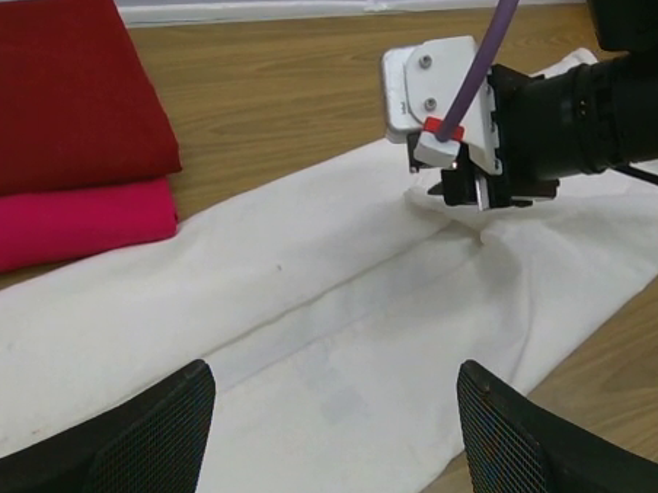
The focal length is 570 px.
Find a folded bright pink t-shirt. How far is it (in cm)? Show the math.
Position in the image: (18, 230)
Edge pixels: (22, 195), (33, 264)
Apparent size = √((33 − 22)² + (264 − 195)²) = 70 px
True size ≈ 4.6 cm
Depth = focal length × true size ÷ apparent size = 570 × 4.6 ÷ 70 = 37.5 cm
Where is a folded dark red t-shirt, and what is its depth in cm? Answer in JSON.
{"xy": [18, 92], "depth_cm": 39.5}
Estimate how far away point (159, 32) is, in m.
0.531
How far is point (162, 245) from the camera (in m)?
0.408
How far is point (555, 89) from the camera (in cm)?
30.2
